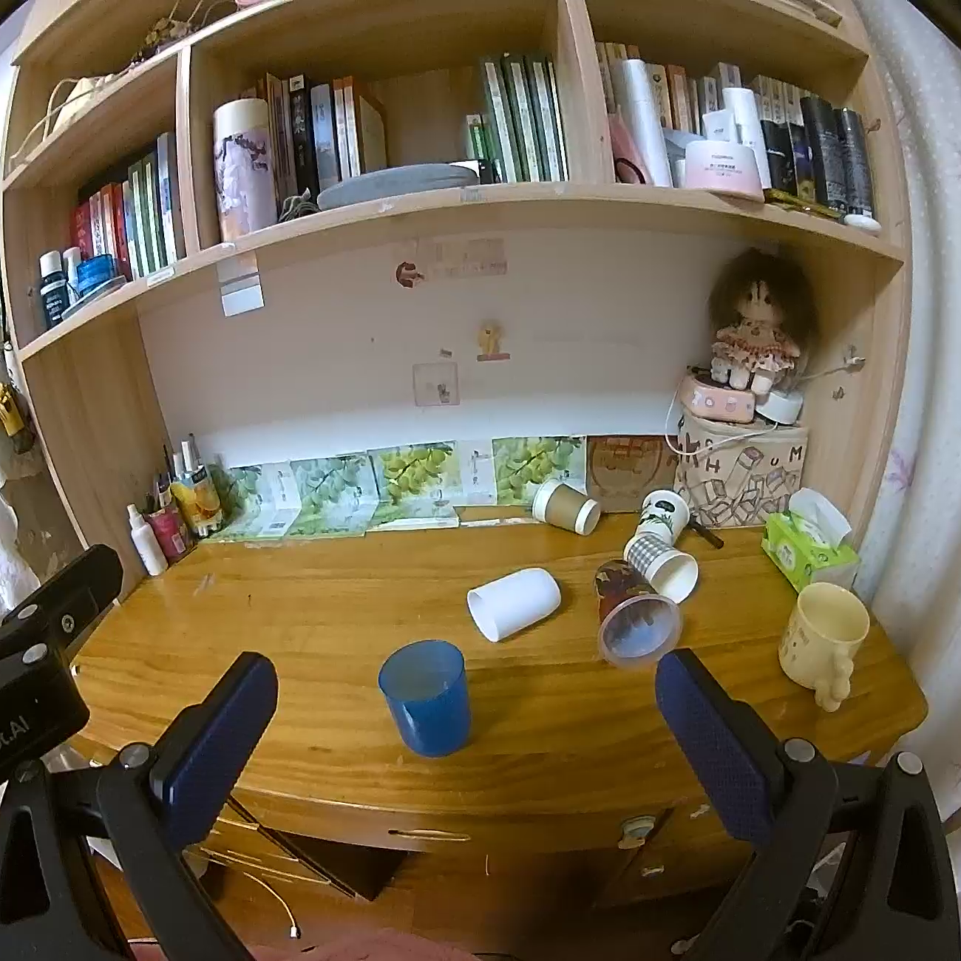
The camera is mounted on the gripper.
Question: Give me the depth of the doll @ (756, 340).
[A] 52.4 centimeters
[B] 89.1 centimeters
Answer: [A]

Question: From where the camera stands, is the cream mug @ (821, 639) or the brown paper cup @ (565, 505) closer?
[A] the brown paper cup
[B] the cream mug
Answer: [B]

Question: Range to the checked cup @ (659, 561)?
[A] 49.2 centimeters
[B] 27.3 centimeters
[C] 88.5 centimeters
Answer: [A]

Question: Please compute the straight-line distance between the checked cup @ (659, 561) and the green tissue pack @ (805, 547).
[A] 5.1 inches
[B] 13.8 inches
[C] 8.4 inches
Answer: [C]

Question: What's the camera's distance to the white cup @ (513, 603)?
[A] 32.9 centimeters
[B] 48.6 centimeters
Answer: [B]

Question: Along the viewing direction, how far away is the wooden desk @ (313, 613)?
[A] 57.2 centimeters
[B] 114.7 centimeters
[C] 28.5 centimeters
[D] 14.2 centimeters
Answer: [A]

